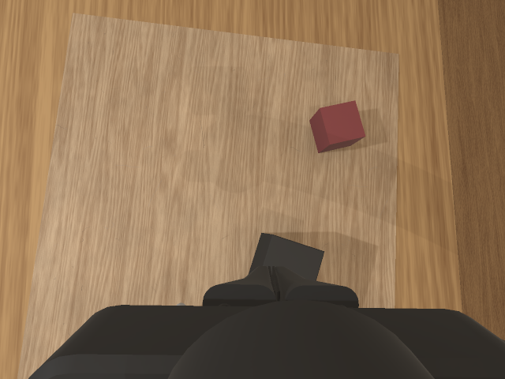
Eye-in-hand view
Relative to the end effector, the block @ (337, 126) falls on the right.
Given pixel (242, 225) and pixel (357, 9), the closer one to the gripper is pixel (242, 225).
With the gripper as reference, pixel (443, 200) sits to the right.
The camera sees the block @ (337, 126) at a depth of 34 cm.
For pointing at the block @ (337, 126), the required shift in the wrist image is up.
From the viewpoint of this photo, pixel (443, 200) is 39 cm away.
